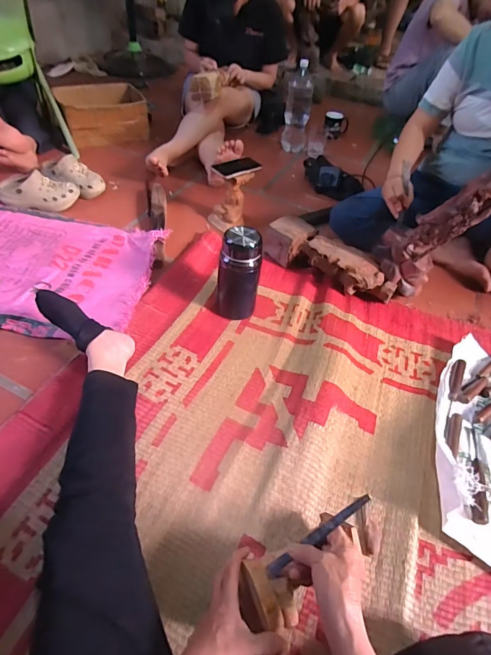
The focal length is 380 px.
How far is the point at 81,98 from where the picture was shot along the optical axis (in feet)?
4.871

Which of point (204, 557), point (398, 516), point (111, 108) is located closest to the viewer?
point (204, 557)

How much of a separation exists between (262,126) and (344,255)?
1070mm

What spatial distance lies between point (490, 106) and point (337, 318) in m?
0.656

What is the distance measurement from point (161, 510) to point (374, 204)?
0.912 m

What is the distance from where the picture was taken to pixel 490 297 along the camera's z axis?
1.071m

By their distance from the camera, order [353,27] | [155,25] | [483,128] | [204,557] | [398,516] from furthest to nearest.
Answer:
1. [155,25]
2. [353,27]
3. [483,128]
4. [398,516]
5. [204,557]

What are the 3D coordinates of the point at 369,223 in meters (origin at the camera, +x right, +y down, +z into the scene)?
(0.346, -0.289, 1.065)

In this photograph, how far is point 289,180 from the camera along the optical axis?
1446 mm

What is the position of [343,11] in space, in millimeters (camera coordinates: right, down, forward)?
(504, -1621, 1960)

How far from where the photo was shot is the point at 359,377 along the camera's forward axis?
0.829 metres

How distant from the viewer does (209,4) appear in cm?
140.9

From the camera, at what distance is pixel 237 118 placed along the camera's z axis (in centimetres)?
161.1

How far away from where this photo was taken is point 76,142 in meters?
1.418

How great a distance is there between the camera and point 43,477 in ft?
2.078

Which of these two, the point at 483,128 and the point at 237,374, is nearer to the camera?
the point at 237,374

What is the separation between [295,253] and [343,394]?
439mm

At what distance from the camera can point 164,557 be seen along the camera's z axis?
1.881 feet

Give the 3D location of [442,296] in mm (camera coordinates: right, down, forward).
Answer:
(549, -87, 1061)

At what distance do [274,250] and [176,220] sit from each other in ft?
1.127

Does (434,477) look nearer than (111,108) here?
Yes

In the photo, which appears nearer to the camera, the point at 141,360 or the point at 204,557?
the point at 204,557

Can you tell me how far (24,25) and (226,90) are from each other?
0.671m
